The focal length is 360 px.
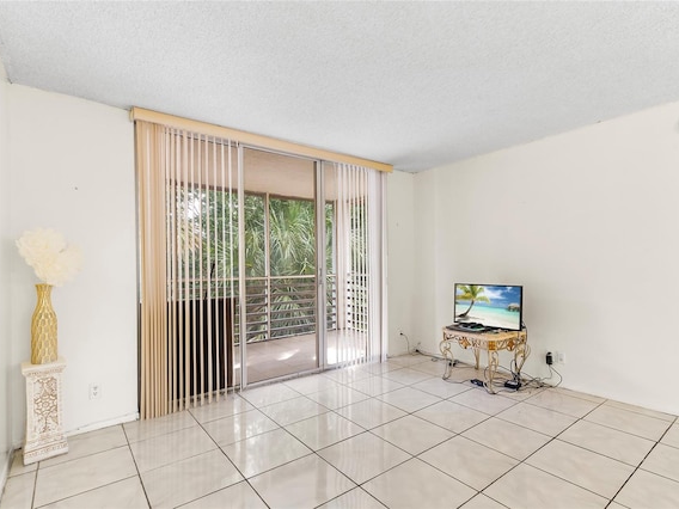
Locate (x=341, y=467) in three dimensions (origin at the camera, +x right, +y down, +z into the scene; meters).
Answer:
(0.02, 1.30, 2.18)

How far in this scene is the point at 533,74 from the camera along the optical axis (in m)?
2.34

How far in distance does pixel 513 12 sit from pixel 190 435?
3314 mm

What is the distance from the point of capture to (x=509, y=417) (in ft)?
9.11

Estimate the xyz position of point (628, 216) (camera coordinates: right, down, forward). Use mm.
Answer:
(2495, -325, 2961)

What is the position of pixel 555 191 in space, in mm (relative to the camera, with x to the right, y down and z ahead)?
(2154, -625, 3450)

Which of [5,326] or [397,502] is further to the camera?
[5,326]

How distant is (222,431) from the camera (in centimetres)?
268

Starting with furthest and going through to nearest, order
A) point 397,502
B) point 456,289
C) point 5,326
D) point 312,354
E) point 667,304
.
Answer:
point 312,354
point 456,289
point 667,304
point 5,326
point 397,502

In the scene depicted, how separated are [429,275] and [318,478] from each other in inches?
125

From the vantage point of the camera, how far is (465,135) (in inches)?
138

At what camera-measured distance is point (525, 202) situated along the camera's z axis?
370 centimetres

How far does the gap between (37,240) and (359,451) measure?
2469mm

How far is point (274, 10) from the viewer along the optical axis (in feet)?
5.83

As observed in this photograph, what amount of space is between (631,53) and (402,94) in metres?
1.42

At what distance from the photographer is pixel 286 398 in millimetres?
3332

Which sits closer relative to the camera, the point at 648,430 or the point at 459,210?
the point at 648,430

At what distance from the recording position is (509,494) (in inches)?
73.2

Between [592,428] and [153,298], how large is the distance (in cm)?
352

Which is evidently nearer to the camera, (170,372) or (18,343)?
(18,343)

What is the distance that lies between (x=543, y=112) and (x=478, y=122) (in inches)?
20.4

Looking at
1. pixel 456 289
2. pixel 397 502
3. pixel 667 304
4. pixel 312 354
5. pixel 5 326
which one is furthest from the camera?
pixel 312 354

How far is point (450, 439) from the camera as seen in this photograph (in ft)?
8.09
